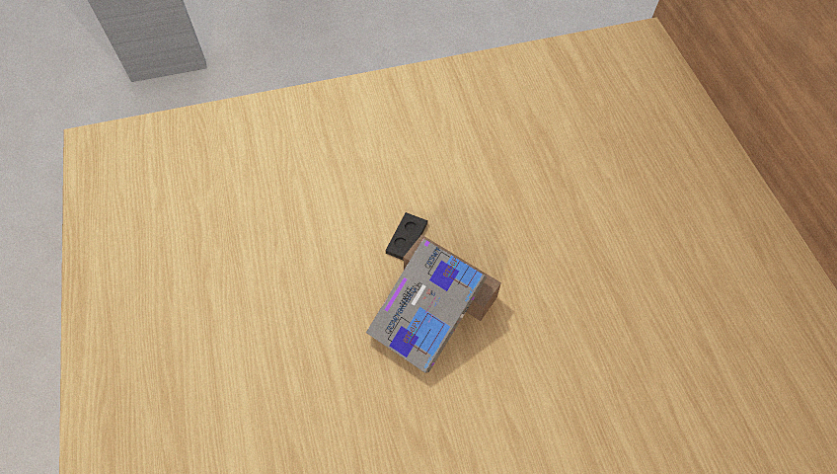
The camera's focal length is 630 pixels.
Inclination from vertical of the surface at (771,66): 0°
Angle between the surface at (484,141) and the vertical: 90°
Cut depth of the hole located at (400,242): 0.004 metres
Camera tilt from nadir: 30°
